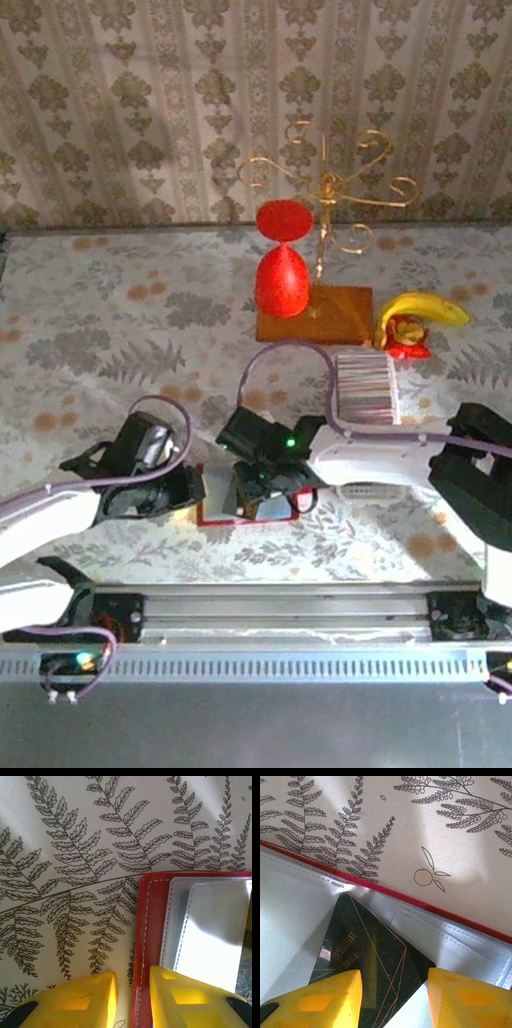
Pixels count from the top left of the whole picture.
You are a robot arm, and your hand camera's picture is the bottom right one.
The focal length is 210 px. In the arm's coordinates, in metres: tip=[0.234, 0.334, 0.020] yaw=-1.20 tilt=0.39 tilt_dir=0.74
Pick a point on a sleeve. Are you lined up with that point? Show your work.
Sleeve: pixel (459, 938)
Where the gripper would land: (395, 980)
Offset right in the image ≈ 0.029 m
Offset up in the image ≈ 0.019 m
Image right, in the arm's axes = (cos(yaw), sin(yaw)) = (cos(-1.20), sin(-1.20)) = (0.362, -0.932)
Image up, in the arm's axes = (-sin(yaw), cos(yaw)) = (0.932, 0.362)
Move = offset right · image right + offset up · image up = 0.029 · (0.362, -0.932) + 0.019 · (0.932, 0.362) = (0.028, -0.020) m
New position = tip + move = (0.234, 0.334) + (0.028, -0.020) = (0.262, 0.314) m
Length of the move = √(0.028² + (-0.020)²) = 0.034 m
Lined up (within 0.02 m)? 0.034 ≥ 0.02, so no
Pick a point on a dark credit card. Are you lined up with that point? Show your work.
Dark credit card: pixel (367, 949)
Where the gripper would land: (395, 980)
Offset right in the image ≈ -0.012 m
Offset up in the image ≈ 0.014 m
Image right, in the arm's axes = (cos(yaw), sin(yaw)) = (cos(-1.20), sin(-1.20)) = (0.362, -0.932)
Image up, in the arm's axes = (-sin(yaw), cos(yaw)) = (0.932, 0.362)
Move = offset right · image right + offset up · image up = -0.012 · (0.362, -0.932) + 0.014 · (0.932, 0.362) = (0.009, 0.016) m
New position = tip + move = (0.234, 0.334) + (0.009, 0.016) = (0.243, 0.350) m
Length of the move = √(0.009² + 0.016²) = 0.018 m
Lined up (within 0.02 m)? 0.018 < 0.02, so yes
